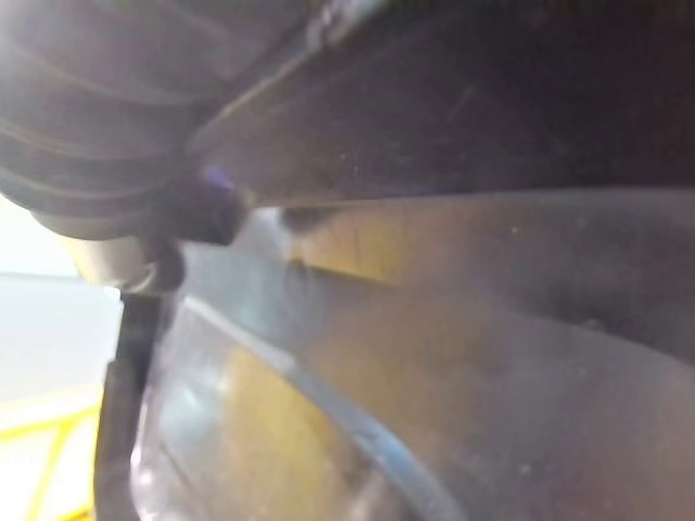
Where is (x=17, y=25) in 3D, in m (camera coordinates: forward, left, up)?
(0.072, 0.072, 0.056)

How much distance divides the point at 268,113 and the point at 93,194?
0.057m

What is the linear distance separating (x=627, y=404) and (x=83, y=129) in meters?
0.171

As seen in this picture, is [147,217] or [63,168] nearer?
[63,168]

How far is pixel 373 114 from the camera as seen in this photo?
0.071 metres

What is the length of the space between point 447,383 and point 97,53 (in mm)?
127

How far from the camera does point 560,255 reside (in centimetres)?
9.8

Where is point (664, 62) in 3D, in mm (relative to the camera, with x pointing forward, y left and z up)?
(65, -67, 43)

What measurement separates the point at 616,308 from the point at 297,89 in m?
0.114

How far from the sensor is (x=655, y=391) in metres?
0.103

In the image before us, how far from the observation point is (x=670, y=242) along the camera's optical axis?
3.08 inches

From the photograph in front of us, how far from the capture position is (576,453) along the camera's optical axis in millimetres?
105

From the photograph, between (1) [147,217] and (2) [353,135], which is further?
(1) [147,217]

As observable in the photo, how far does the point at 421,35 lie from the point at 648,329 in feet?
0.358

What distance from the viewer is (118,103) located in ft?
0.232

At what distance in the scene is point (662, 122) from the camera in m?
0.072

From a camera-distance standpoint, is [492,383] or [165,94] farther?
[492,383]

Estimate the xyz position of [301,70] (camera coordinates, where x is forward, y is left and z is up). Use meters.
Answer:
(0.064, 0.007, 0.040)

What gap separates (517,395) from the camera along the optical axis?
111 millimetres

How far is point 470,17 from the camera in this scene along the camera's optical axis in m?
0.072

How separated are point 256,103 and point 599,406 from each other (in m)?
0.140
